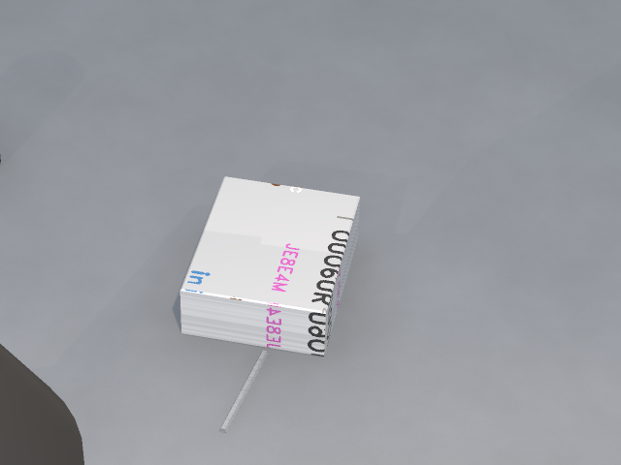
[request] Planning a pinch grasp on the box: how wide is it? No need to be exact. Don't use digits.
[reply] eight centimetres
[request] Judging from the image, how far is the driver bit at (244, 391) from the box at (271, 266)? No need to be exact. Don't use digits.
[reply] six centimetres
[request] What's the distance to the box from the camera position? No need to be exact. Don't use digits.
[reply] eighty-seven centimetres
